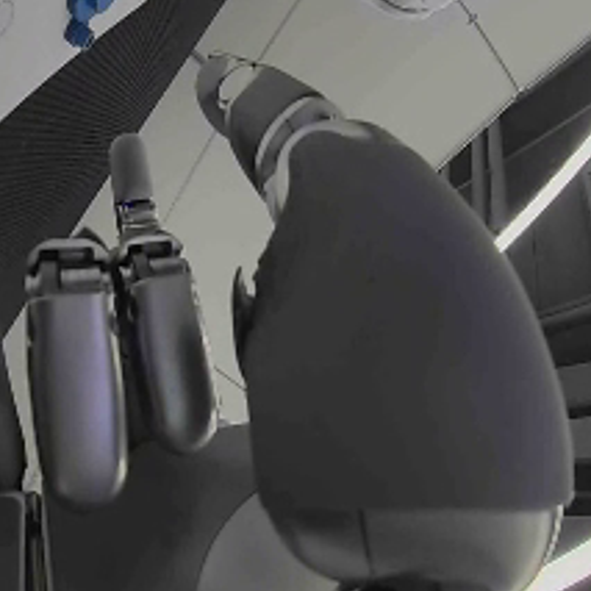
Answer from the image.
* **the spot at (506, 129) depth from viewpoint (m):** 2.73
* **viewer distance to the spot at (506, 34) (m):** 1.27
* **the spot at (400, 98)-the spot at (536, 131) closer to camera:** spot at (400, 98)
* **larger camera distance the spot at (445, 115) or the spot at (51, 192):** spot at (445, 115)
